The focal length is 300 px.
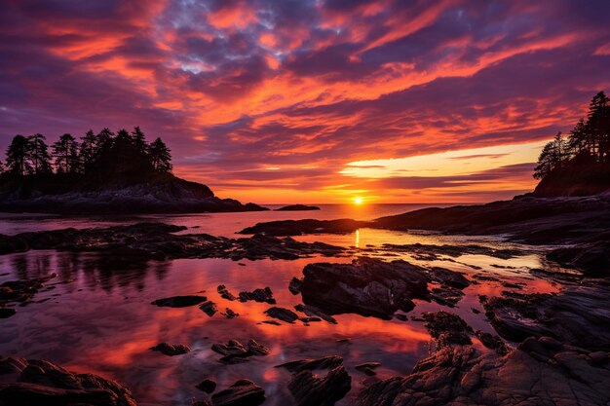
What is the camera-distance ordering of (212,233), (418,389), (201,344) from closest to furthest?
1. (418,389)
2. (201,344)
3. (212,233)

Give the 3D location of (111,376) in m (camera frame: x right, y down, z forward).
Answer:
(-5.38, 4.82, 8.28)

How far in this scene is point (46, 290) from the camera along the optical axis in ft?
53.7

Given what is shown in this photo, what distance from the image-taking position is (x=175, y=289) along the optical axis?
56.1ft

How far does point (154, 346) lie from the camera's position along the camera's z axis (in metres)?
10.1

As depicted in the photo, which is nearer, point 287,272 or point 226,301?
point 226,301

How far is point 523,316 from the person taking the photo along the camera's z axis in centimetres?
1223

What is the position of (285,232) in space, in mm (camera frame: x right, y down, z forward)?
(-3312, 5096, 51938)

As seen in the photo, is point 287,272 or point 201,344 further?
point 287,272

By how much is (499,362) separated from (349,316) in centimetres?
709

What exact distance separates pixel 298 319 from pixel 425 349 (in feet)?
16.7

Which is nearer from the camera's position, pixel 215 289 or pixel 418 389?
pixel 418 389

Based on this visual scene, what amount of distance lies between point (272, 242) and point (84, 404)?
27.7 m

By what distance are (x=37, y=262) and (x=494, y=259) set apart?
38.3 m

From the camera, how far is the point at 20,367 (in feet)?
26.7

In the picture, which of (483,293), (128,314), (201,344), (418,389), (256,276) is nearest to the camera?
(418,389)

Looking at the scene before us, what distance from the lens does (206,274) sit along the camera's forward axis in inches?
832

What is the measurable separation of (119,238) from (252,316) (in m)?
32.2

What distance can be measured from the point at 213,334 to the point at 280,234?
40.1 meters

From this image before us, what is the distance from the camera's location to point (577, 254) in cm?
2369

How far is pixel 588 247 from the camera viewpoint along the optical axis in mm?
23438

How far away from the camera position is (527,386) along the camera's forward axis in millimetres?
5734

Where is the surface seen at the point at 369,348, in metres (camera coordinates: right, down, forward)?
(2.20, 4.92, 10.09)
